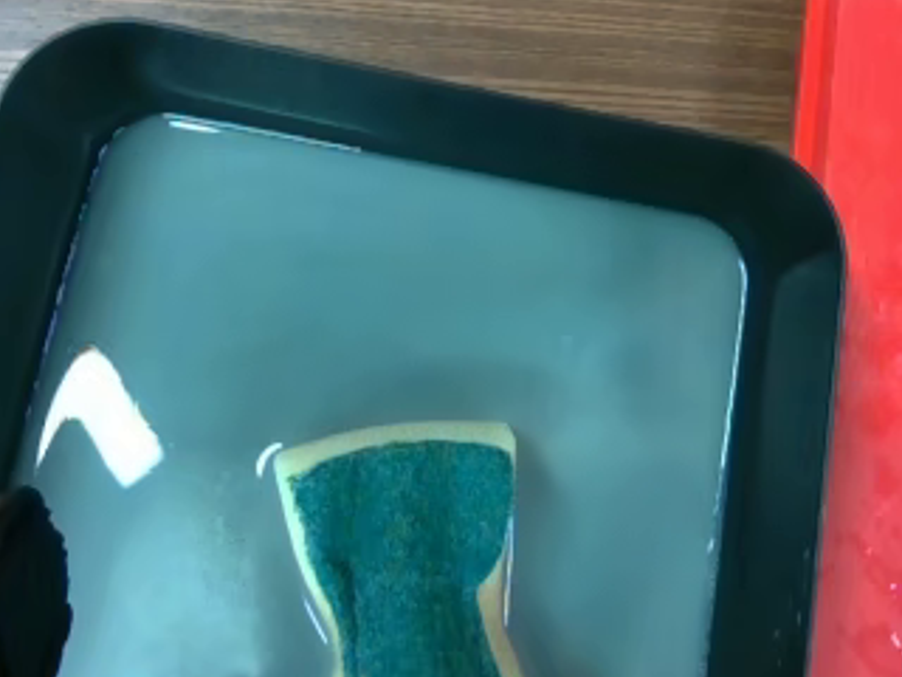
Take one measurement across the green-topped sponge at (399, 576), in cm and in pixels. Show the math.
Physical span ≈ 4.3 cm
Edges: (309, 584), (509, 568)
Span in pixels = √((509 − 309)² + (584 − 568)²) = 201 px
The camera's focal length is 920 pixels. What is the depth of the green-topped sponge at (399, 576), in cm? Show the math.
Distance = focal length × physical span ÷ span in pixels = 920 × 4.3 ÷ 201 = 19.7 cm
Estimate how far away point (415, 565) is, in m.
0.192
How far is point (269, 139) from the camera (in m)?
0.238
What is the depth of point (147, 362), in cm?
22.3
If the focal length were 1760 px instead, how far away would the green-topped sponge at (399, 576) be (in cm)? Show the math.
Distance = focal length × physical span ÷ span in pixels = 1760 × 4.3 ÷ 201 = 37.7 cm
